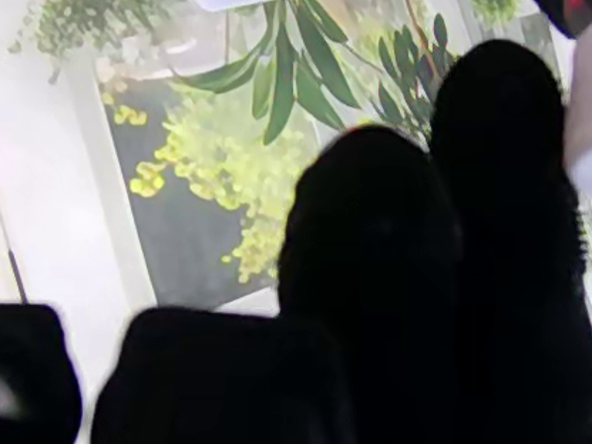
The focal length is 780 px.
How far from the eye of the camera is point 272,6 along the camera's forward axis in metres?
0.65

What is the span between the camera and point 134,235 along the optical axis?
0.54 metres

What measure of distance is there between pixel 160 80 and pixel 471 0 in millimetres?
537

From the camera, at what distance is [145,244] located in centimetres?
54.8

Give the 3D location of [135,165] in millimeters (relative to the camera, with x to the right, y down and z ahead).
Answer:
(-112, -40, 544)

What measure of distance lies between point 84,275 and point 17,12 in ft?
0.57

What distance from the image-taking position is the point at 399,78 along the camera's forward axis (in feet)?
2.57

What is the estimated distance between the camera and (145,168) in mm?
550

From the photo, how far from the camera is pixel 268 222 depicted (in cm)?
63.0

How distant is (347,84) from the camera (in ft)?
2.36

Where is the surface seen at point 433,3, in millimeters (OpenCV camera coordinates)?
(154, -246, 875)

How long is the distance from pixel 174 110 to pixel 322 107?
0.535 ft

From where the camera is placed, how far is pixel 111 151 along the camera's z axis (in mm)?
531

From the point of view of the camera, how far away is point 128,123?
0.54 m

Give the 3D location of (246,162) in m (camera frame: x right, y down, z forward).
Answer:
(-0.039, -0.047, 0.619)
